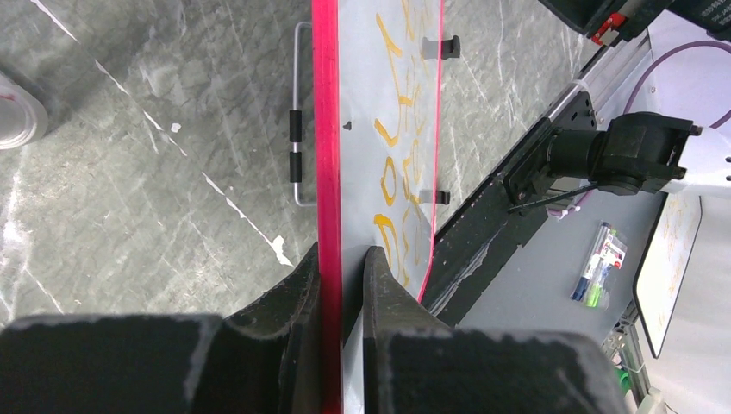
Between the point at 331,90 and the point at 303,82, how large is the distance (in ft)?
0.782

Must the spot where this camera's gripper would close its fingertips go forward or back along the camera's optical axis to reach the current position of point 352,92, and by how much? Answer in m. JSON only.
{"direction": "back", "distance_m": 0.038}

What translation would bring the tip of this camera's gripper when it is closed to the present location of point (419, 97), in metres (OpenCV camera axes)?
(0.041, -0.087, 0.085)

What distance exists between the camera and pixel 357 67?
0.115 meters

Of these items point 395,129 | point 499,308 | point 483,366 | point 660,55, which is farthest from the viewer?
point 660,55

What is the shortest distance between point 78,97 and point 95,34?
0.042 m

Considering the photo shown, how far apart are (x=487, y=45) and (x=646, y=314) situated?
0.630 meters

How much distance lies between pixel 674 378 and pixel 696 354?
23.2 cm

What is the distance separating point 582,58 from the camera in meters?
0.522

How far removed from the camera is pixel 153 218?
0.278 metres

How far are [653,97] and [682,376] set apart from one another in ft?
4.370

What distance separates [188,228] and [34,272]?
0.098 m

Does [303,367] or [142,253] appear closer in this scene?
[303,367]

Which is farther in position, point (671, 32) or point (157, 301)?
point (671, 32)

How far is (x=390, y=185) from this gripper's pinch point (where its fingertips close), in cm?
3.7

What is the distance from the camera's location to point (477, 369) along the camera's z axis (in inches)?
1.24

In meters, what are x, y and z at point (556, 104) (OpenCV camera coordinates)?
(0.264, -0.143, 0.508)

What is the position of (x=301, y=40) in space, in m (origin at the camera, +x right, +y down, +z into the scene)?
(-0.053, -0.141, 0.311)

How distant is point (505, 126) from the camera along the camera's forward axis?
462 mm

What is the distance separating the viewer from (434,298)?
45.0cm

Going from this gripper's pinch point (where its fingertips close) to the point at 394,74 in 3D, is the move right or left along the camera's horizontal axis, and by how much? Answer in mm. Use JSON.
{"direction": "right", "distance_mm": 19}

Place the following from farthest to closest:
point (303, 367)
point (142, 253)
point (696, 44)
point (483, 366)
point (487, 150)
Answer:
point (696, 44) > point (487, 150) > point (142, 253) > point (303, 367) > point (483, 366)

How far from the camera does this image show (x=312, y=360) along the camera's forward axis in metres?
0.090

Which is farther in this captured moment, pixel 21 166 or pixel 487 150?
pixel 487 150

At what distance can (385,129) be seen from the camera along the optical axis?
154 millimetres

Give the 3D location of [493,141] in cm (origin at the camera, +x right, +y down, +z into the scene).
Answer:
(15.8, -8.3, 45.6)

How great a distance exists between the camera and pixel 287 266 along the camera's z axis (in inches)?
13.53
